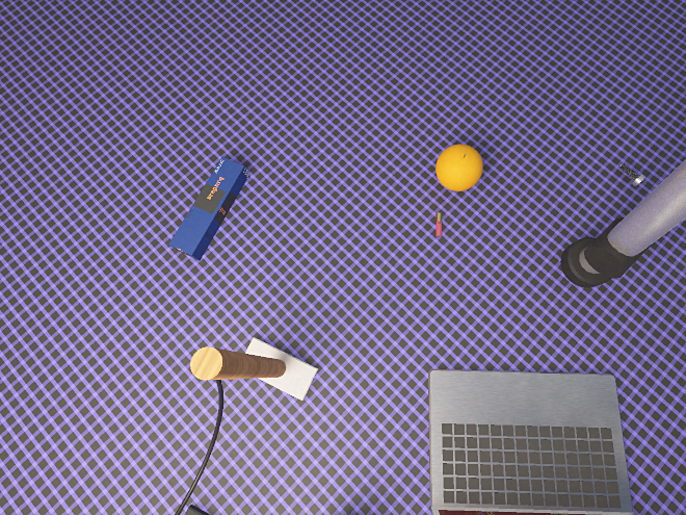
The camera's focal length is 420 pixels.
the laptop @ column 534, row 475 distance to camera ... 0.615 m
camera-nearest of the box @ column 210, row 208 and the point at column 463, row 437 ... The point at column 463, row 437
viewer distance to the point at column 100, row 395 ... 0.697 m
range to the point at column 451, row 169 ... 0.700 m
